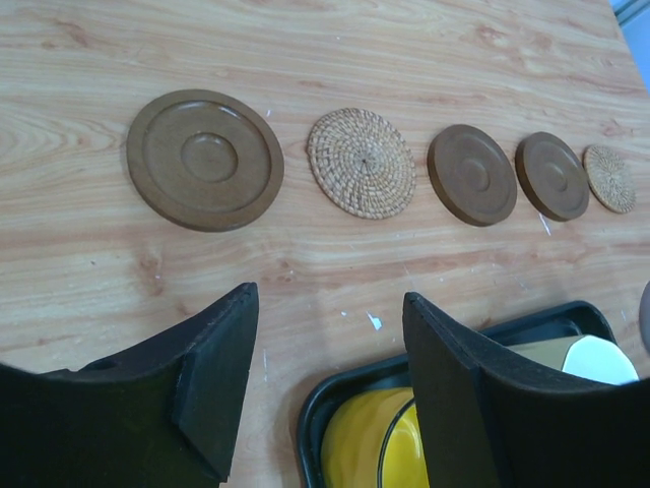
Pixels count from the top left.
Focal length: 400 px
Before I pick it up, is the dark coaster near [206, 162] wider than 7cm? yes
Which is the more faraway one, the dark coaster near [206, 162] or the yellow cup? the dark coaster
